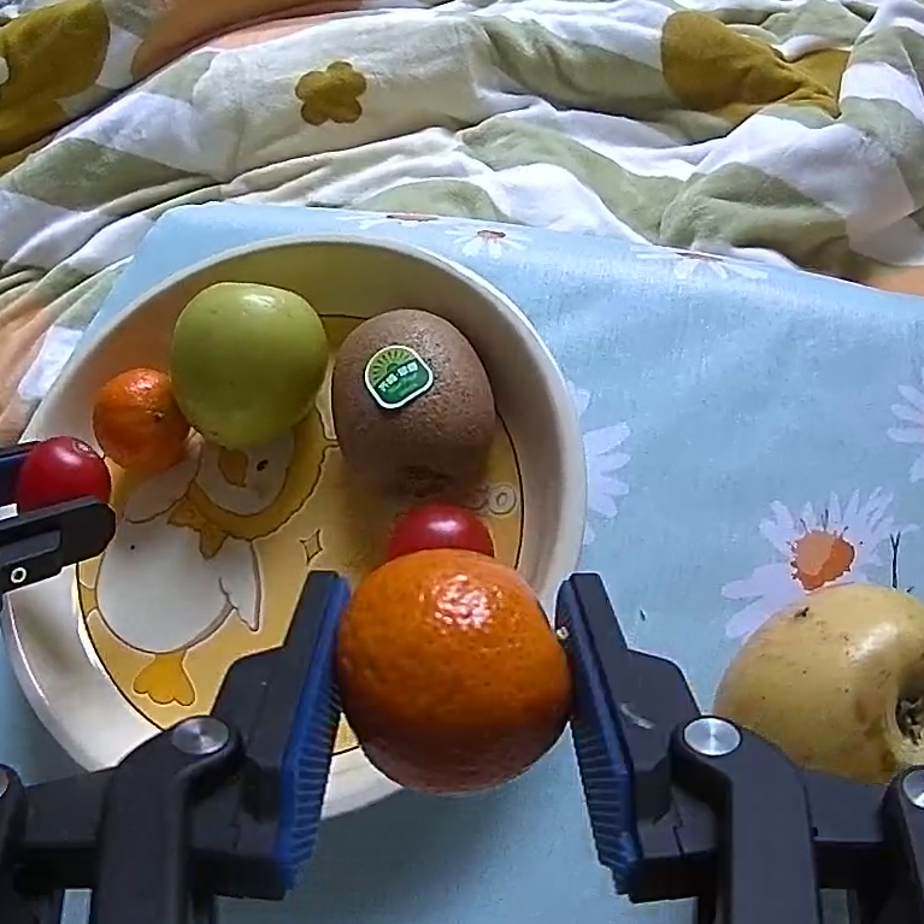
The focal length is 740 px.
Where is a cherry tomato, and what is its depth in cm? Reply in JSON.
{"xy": [439, 527], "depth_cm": 20.4}
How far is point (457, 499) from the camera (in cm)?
23.0
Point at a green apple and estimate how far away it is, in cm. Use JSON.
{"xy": [248, 363], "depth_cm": 22.4}
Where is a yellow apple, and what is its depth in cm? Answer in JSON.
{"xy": [851, 681], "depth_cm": 13.8}
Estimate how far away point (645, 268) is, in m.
0.28
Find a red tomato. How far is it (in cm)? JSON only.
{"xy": [64, 471], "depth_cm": 19.5}
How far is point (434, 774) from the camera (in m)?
0.10
